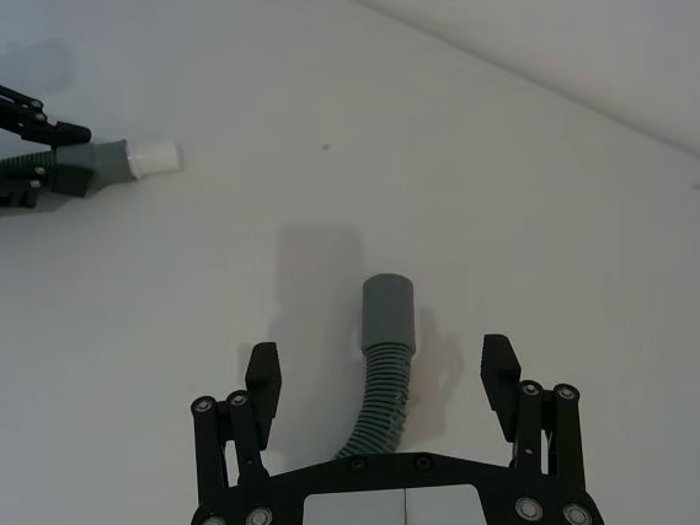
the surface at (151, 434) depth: 22.0 centimetres
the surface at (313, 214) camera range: 28.5 centimetres
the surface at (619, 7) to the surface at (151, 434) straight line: 39.1 centimetres
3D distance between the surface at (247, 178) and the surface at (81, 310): 11.7 centimetres
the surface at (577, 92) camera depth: 37.3 centimetres
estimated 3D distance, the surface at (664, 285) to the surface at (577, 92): 17.9 centimetres
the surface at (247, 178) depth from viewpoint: 29.8 centimetres
